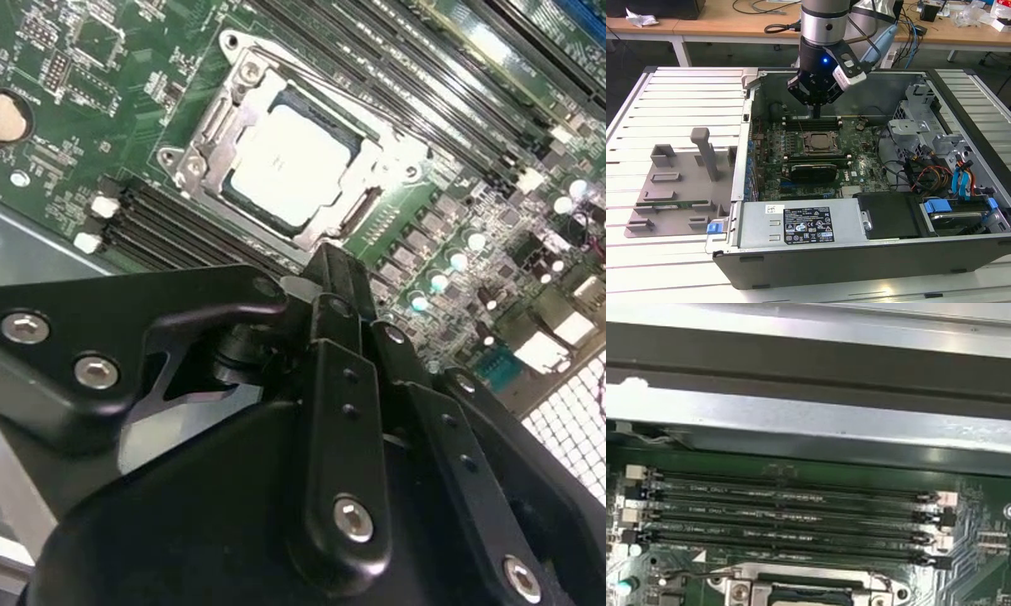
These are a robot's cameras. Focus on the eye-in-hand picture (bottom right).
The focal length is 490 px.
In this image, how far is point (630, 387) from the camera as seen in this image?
95mm

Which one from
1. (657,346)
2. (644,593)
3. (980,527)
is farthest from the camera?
(980,527)

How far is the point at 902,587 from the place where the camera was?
9.85 inches

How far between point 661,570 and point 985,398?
0.188m

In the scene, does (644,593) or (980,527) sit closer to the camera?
(644,593)

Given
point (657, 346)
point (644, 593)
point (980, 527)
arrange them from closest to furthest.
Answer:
point (657, 346)
point (644, 593)
point (980, 527)

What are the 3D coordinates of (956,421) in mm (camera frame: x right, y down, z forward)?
(30, -6, 102)

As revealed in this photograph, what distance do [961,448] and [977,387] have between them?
1.2cm

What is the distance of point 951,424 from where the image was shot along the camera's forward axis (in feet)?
0.334

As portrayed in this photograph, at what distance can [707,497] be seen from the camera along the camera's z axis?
0.793 ft

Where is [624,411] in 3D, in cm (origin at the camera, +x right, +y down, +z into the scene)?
(-3.7, -0.9, 9.5)

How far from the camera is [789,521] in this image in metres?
0.245

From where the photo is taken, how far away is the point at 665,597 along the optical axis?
0.757 ft

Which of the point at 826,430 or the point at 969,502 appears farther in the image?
the point at 969,502

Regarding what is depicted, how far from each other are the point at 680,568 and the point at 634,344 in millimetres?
167

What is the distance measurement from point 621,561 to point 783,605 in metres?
0.086

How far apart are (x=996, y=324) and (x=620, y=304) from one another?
0.214 meters

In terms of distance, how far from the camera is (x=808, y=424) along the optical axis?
0.099 meters

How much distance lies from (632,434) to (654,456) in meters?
0.033

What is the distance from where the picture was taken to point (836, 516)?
24.8 cm

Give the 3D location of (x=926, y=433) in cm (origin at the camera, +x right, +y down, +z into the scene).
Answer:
(2.4, -0.4, 10.1)

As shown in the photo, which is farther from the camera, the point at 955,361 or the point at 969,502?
the point at 969,502

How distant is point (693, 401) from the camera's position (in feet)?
0.316
